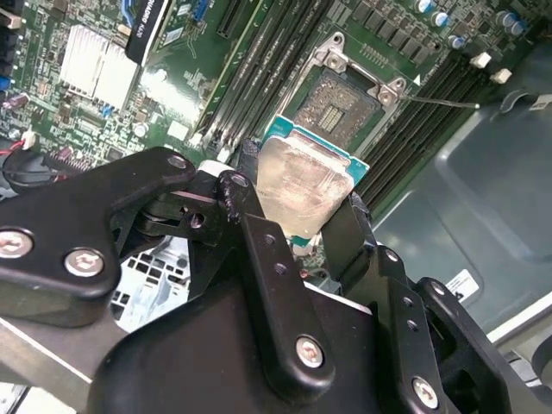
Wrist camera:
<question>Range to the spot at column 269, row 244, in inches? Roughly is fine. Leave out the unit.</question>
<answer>3</answer>
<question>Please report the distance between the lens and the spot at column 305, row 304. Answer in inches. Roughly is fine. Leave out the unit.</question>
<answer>3</answer>
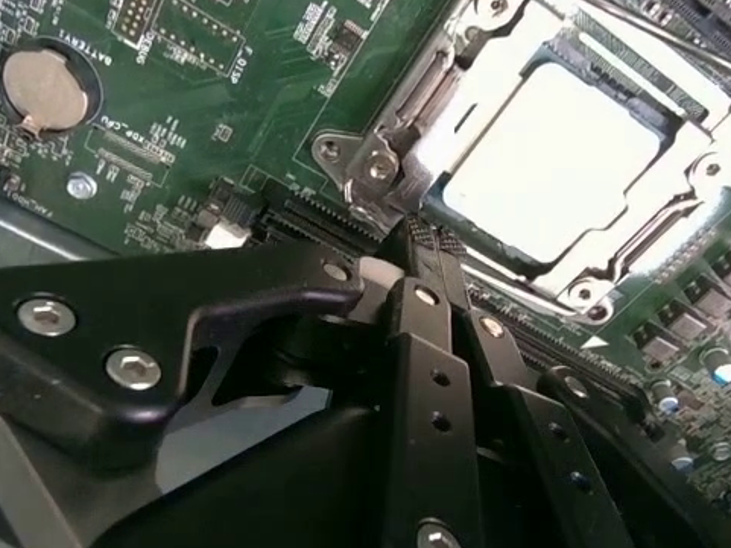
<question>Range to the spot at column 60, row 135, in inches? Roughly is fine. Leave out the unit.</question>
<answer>6</answer>
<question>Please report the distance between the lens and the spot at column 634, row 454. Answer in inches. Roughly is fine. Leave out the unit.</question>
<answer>4</answer>
